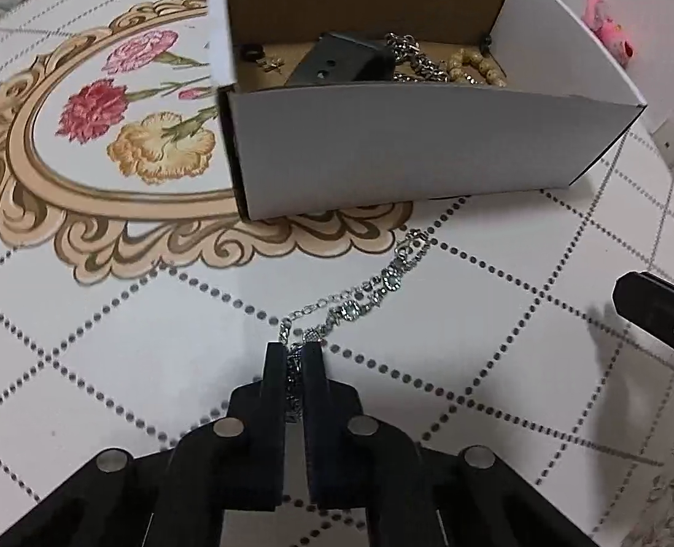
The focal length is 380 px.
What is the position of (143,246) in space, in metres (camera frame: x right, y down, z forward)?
(-0.077, -0.010, 0.137)

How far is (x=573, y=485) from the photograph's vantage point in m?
0.127

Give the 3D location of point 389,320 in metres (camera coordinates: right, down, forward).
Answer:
(0.020, 0.018, 0.142)

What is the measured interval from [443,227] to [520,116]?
60 millimetres

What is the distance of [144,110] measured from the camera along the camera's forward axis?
160mm

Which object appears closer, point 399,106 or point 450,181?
point 399,106

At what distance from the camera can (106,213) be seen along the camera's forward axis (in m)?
0.139

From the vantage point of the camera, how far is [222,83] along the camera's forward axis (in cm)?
8.0

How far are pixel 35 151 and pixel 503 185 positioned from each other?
0.783ft

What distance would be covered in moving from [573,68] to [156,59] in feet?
0.763

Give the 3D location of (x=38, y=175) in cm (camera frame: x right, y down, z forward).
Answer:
(-14.7, -4.8, 14.0)

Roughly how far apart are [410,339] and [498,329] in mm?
40

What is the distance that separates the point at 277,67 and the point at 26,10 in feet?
0.920

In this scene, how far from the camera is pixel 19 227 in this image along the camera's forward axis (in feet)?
0.425

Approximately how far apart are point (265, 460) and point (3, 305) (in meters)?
0.140

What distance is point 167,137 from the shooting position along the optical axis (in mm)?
155

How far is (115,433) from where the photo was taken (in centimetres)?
11.2

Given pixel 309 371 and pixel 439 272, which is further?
pixel 439 272

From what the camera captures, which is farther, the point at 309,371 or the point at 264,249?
the point at 264,249

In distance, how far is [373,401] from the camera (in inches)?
5.14

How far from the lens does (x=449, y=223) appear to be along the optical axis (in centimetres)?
16.0
